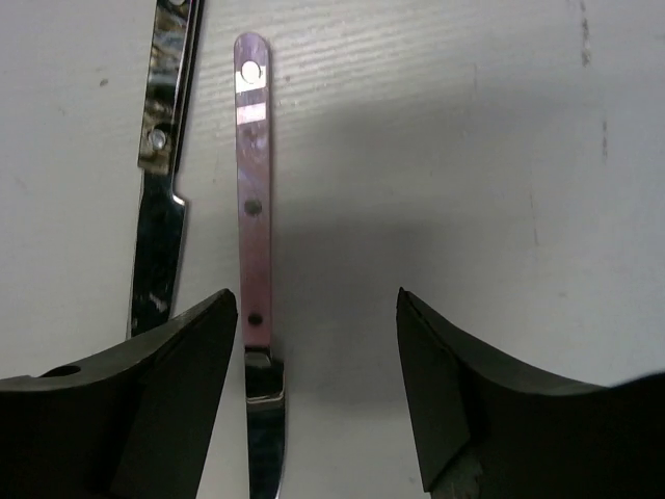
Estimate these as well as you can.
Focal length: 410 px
Q1. Quick one: fingertip distance to the dark-handled knife seen at column 160, row 228 in meters?
A1. Roughly 0.067 meters.

